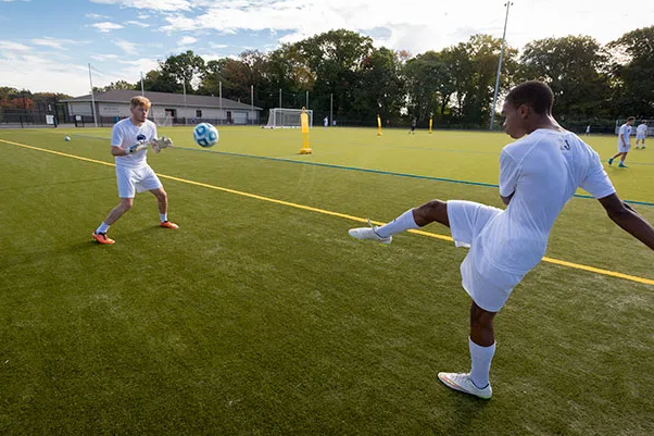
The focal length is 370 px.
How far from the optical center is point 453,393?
8.68 feet

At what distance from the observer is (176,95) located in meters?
64.5

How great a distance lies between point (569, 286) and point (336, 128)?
51707 millimetres

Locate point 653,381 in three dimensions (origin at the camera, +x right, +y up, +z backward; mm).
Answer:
(2383, -1187, -2776)

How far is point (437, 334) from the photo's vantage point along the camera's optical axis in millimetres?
3317

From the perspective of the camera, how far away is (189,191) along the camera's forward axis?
28.8 feet

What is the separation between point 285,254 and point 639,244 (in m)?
5.26

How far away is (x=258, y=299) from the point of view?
3851mm

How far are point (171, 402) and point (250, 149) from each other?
1745 centimetres

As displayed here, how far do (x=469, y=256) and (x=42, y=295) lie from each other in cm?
418

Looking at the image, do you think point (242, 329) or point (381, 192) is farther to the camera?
point (381, 192)

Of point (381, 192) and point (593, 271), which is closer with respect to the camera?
point (593, 271)

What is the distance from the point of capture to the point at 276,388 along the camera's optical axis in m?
2.62

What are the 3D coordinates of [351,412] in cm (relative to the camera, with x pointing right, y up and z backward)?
(16, -125, -244)

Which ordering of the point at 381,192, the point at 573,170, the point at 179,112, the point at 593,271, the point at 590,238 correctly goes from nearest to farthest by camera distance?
the point at 573,170 < the point at 593,271 < the point at 590,238 < the point at 381,192 < the point at 179,112

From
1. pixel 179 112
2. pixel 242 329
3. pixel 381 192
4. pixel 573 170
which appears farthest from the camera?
pixel 179 112

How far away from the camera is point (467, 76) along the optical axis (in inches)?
2640

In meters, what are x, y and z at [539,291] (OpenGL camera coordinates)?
(2.31, -0.80, -4.10)

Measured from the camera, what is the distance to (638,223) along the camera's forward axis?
6.93ft

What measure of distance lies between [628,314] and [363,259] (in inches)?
110

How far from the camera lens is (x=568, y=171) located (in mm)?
2025

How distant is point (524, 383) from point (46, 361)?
3577 mm
